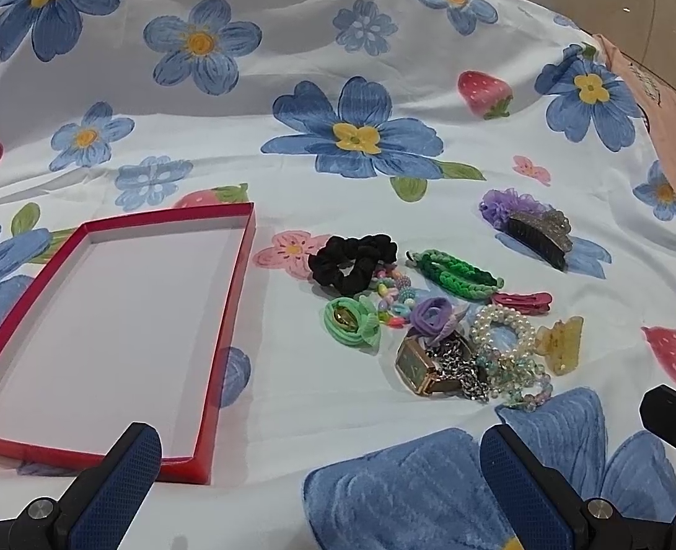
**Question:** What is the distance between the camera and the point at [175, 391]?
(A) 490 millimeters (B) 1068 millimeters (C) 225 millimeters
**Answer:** C

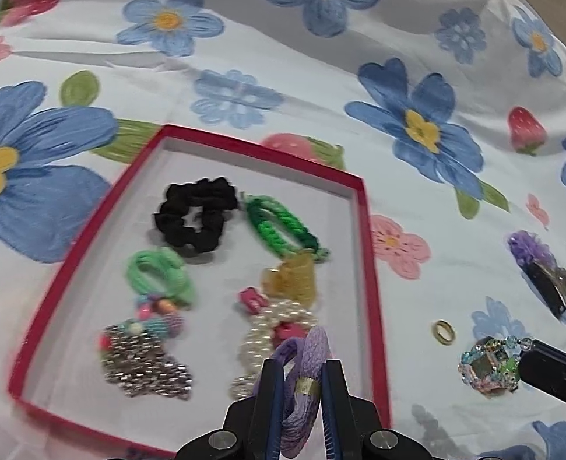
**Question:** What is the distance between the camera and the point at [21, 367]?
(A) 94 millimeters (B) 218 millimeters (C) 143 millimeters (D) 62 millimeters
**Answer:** C

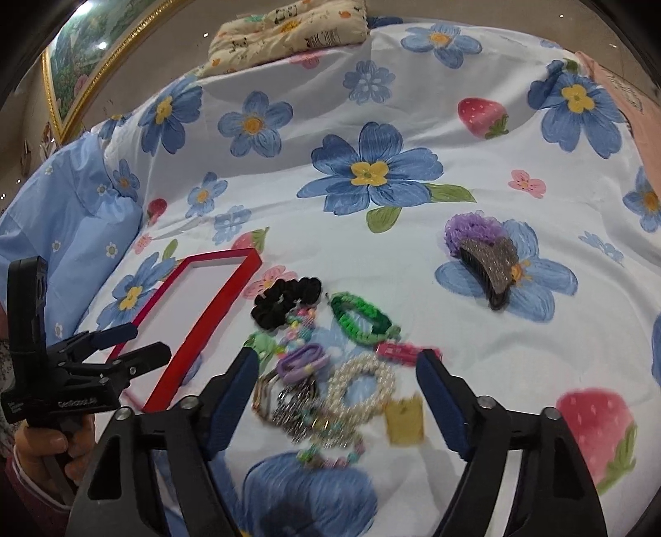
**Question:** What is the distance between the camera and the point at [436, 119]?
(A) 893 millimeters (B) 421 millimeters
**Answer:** B

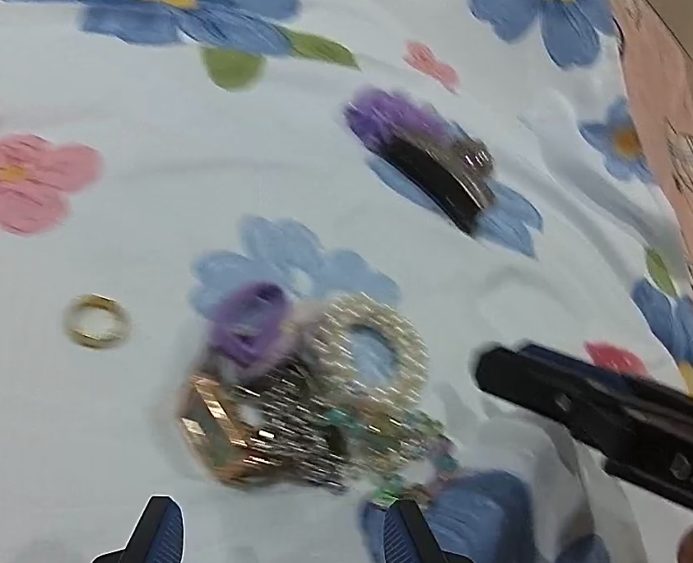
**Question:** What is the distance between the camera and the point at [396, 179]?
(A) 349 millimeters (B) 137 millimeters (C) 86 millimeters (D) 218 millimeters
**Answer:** A

